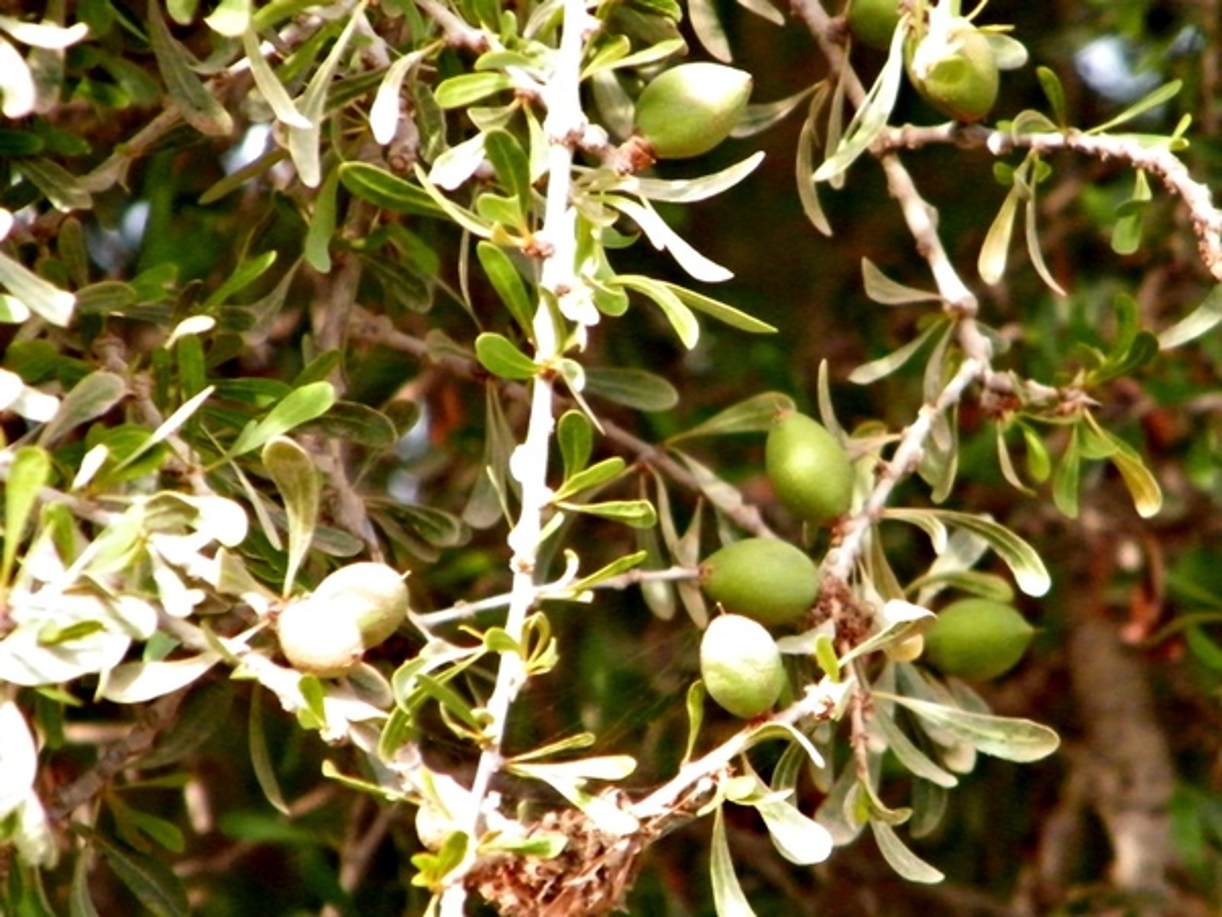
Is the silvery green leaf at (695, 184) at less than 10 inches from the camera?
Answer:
No.
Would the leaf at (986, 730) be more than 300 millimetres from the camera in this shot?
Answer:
Yes.
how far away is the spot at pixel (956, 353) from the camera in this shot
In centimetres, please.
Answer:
63.2
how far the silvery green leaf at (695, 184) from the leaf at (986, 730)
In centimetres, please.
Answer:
13.4
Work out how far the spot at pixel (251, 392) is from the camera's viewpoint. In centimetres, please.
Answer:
56.8
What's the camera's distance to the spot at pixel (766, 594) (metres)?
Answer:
0.580
